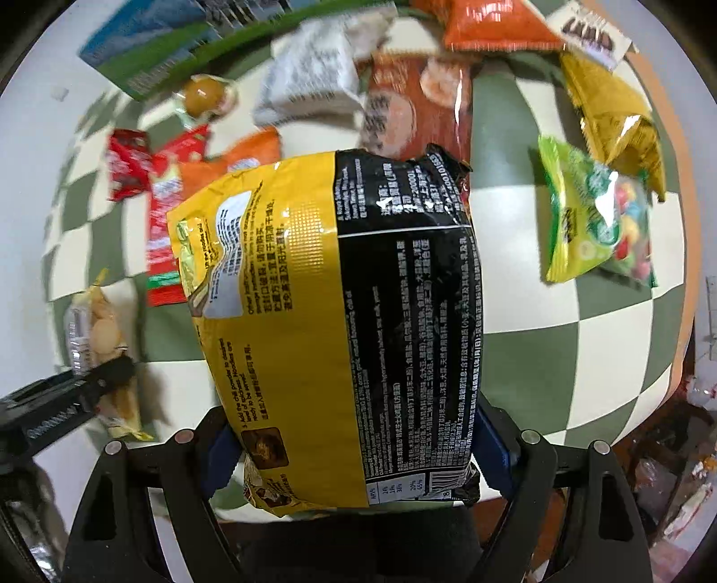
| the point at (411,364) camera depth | 7.0 centimetres. |
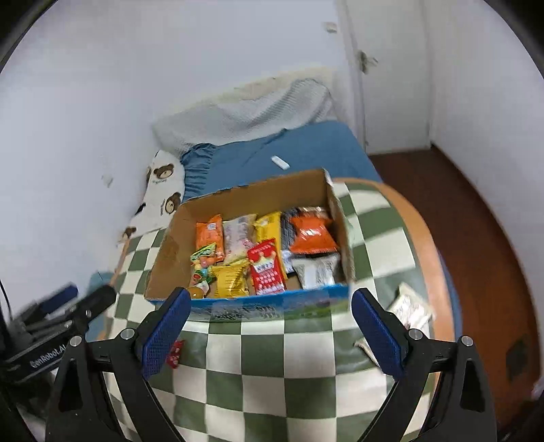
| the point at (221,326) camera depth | 37.1 centimetres. |
